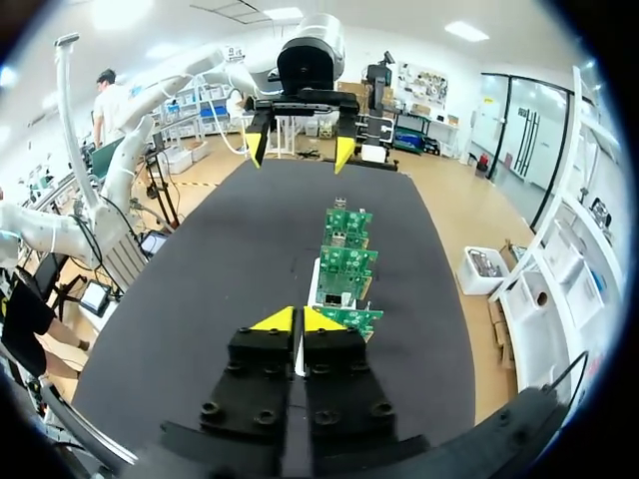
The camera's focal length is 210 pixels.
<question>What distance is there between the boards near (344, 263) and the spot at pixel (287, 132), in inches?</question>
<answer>127.1 in.</answer>
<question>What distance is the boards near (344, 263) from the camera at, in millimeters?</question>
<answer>246 mm.</answer>
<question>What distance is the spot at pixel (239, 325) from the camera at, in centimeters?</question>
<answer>30.1 cm.</answer>
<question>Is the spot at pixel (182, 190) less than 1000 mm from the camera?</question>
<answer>Nope.</answer>
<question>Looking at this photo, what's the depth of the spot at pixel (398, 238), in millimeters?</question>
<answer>471 mm.</answer>
